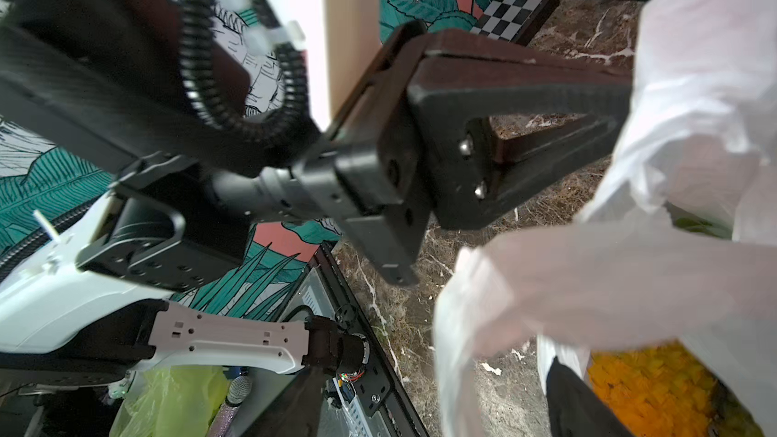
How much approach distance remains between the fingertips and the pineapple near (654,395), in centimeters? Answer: The pineapple near (654,395) is 11.0 centimeters ahead.
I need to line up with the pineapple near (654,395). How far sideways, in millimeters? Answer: My estimate is 195 millimeters to the right.
